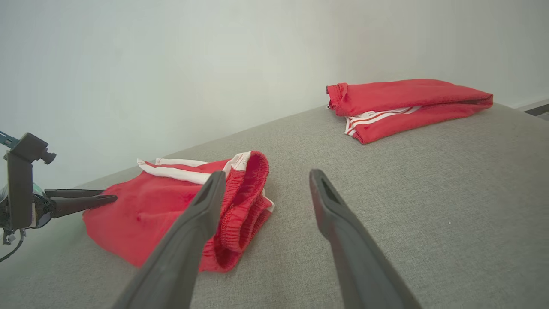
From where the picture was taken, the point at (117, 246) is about 24.9 cm away.
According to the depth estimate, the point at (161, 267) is 6.1 cm from the camera.
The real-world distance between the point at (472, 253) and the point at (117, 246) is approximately 35.8 cm.
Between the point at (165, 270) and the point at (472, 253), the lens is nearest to the point at (165, 270).
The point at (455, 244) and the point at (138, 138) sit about 76.7 cm from each other.
